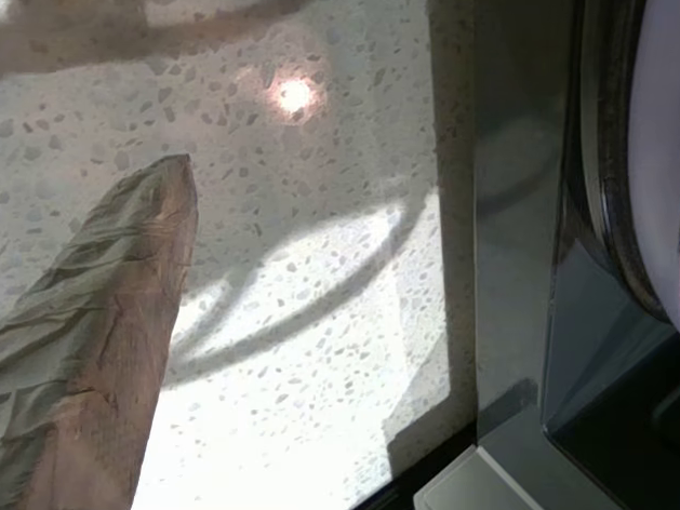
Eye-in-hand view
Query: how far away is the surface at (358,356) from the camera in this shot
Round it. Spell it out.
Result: Twenty-four centimetres
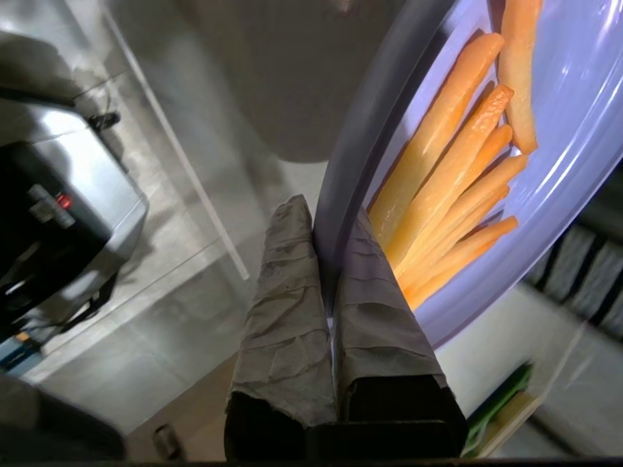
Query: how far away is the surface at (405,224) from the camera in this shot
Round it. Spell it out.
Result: Fifteen centimetres
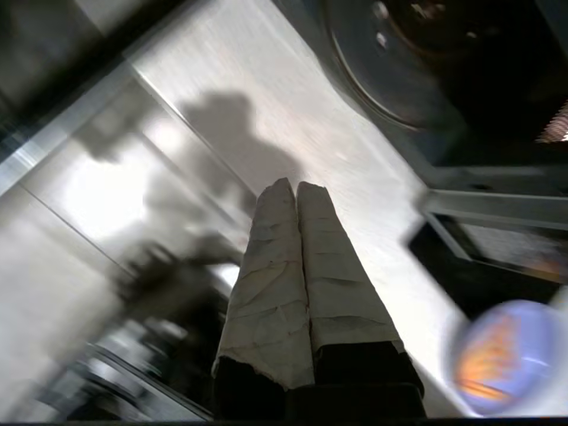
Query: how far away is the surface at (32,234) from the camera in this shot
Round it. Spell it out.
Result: One hundred one centimetres
